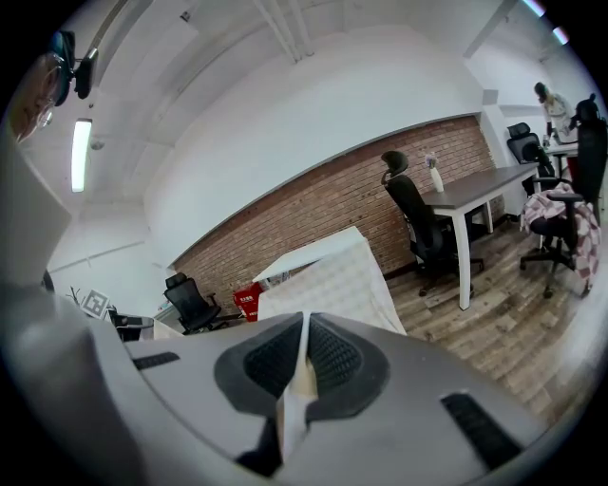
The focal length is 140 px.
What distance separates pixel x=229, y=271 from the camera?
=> approximately 1996 millimeters
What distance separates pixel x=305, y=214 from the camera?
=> approximately 1533 millimeters
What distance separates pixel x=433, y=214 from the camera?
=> approximately 757 millimeters
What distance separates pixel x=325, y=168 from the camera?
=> approximately 1366 millimeters
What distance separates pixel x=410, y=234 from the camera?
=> approximately 1056 millimeters
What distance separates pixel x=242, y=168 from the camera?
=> approximately 1414 millimeters
